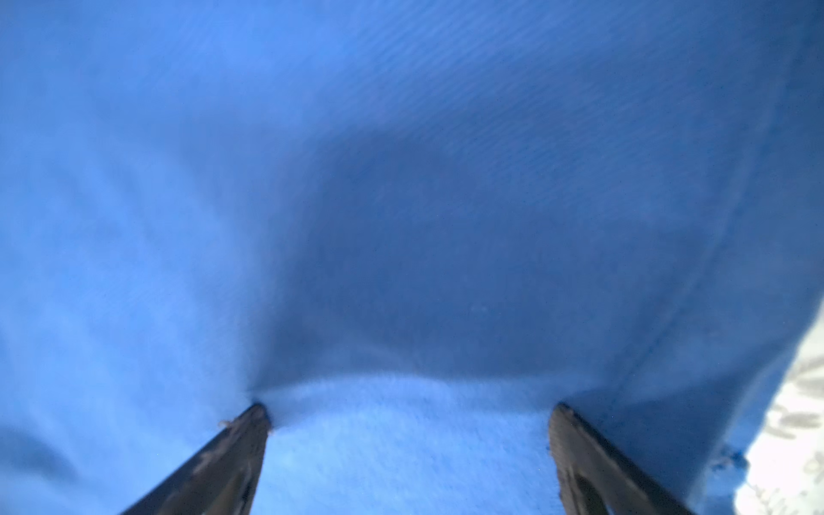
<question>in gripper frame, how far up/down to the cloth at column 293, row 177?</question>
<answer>Up by 71 millimeters</answer>
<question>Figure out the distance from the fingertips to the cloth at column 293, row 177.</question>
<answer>Around 79 millimeters</answer>
